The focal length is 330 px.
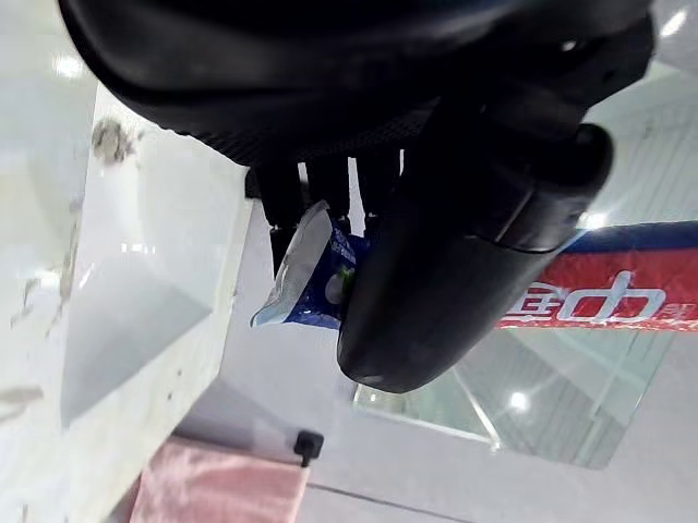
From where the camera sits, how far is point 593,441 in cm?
75.9

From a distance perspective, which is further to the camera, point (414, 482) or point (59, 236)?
point (414, 482)

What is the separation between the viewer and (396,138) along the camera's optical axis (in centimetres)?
6.5

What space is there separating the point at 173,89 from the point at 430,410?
77.4 centimetres

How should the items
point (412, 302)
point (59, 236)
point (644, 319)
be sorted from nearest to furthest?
point (412, 302) → point (644, 319) → point (59, 236)

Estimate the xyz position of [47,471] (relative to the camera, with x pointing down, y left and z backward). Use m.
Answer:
(0.150, 0.244, -0.247)

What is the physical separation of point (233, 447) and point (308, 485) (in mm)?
182

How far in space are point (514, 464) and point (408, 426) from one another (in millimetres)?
271

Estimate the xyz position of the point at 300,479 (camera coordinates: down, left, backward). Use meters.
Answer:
(0.428, 0.136, -0.690)

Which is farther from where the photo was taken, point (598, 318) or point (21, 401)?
point (21, 401)

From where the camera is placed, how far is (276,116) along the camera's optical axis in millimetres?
55

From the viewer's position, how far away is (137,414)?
38.7 centimetres

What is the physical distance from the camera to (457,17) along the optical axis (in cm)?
3.9

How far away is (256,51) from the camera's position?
0.043 meters

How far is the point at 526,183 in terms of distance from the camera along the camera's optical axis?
0.149ft

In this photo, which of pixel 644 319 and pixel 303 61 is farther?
pixel 644 319

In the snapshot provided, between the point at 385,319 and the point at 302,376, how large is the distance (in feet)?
2.175

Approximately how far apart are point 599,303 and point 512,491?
34.93 inches

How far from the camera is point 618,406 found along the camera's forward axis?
29.48 inches

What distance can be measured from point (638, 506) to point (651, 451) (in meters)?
0.149

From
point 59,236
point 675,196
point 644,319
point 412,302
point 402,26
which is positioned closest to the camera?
point 402,26

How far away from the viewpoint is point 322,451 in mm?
711

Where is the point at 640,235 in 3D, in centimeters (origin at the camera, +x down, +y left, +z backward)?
(-1.0, -6.8, -8.1)
